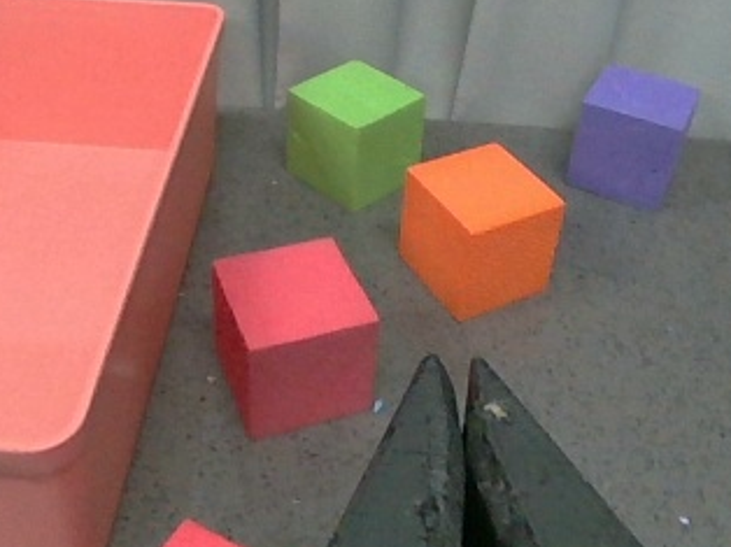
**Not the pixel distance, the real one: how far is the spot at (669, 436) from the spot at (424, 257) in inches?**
about 6.1 in

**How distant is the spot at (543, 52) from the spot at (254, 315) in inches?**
about 12.8 in

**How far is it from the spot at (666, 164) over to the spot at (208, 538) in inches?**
about 14.7 in

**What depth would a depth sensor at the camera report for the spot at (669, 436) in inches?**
about 17.6 in

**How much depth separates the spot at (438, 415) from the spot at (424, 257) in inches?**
about 16.7 in

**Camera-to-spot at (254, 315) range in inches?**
about 15.8 in

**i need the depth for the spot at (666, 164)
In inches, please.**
about 22.1 in

